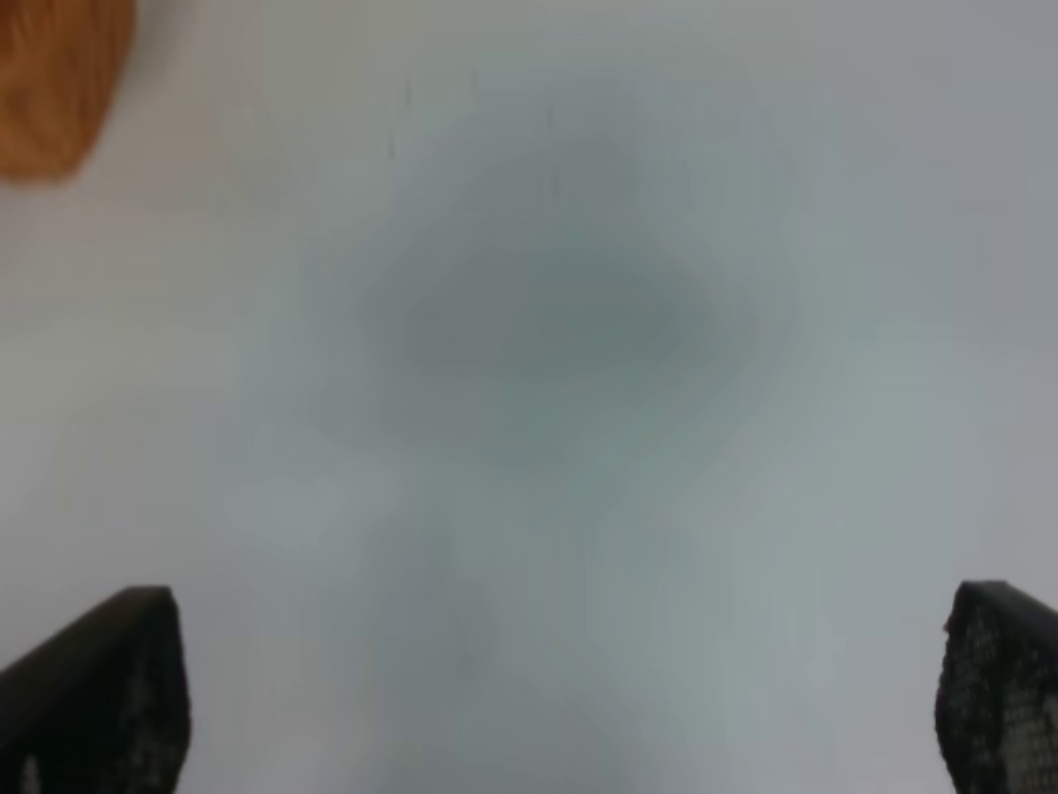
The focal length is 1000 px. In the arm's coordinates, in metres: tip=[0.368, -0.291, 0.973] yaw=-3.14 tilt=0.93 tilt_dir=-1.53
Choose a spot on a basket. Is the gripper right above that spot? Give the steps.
Basket: at (50, 85)
Going straight down, the gripper lands: below the picture
Offset right in the picture ≈ -0.191 m
Offset up in the picture ≈ 0.275 m
Picture right, in the arm's axes = (cos(yaw), sin(yaw)) = (cos(-3.14), sin(-3.14)) = (-1.000, -0.002)
Picture up, in the arm's axes = (-sin(yaw), cos(yaw)) = (0.002, -1.000)
Move = offset right × picture right + offset up × picture up = -0.191 × (-1.000, -0.002) + 0.275 × (0.002, -1.000) = (0.192, -0.275) m
Goal = tip + move = (0.368, -0.291) + (0.192, -0.275) = (0.560, -0.566) m
Length of the move = √(0.192² + (-0.275)²) = 0.335 m
Lined up (within 0.02 m)? 0.335 ≥ 0.02, so no
